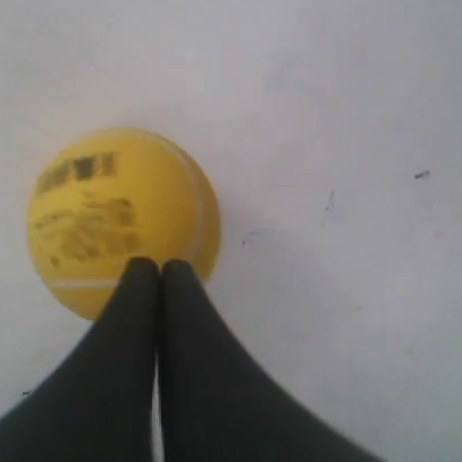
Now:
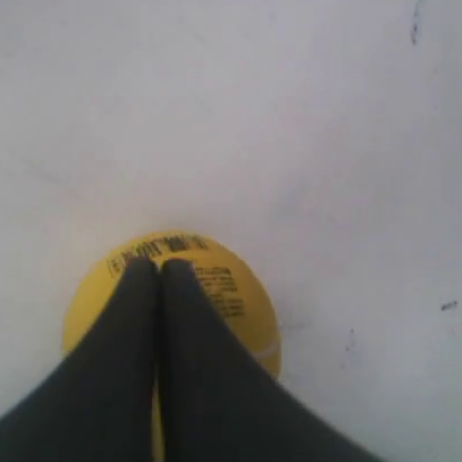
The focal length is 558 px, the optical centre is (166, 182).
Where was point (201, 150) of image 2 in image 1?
[197, 18]
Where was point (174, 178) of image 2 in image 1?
[172, 44]
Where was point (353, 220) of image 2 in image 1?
[336, 92]
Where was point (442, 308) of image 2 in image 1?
[415, 176]
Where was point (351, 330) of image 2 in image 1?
[330, 194]
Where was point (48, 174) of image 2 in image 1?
[57, 33]
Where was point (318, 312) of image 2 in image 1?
[300, 176]
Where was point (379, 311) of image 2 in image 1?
[356, 178]
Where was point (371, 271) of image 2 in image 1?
[351, 141]
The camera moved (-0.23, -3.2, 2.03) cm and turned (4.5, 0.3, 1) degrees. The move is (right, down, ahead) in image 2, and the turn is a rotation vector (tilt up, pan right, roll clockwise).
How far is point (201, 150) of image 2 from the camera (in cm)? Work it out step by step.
Same point in image 1: (197, 18)
Lens distortion: small
Corrected for the turn = (197, 18) rotated by (-4.5, -0.3, -1) degrees = (191, 64)
Disparity in y = 64 - 150 = -86 px
Pixels from centre = 64 - 182 = -118 px
Depth = (focal length · move down - pixels from centre · move ahead) / disparity = (558 · (-3.2) - (-118) · 2.03) / (-86) = (-1785.6 - (-239.54)) / (-86) = -1546.06 / (-86) = 18.0 cm
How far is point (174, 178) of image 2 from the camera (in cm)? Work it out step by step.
Same point in image 1: (172, 44)
Lens distortion: small
Corrected for the turn = (172, 44) rotated by (-4.5, -0.3, -1) degrees = (167, 90)
Disparity in y = 90 - 178 = -88 px
Pixels from centre = 90 - 182 = -92 px
Depth = (focal length · move down - pixels from centre · move ahead) / disparity = (558 · (-3.2) - (-92) · 2.03) / (-88) = (-1785.6 - (-186.76)) / (-88) = -1598.84 / (-88) = 18.2 cm
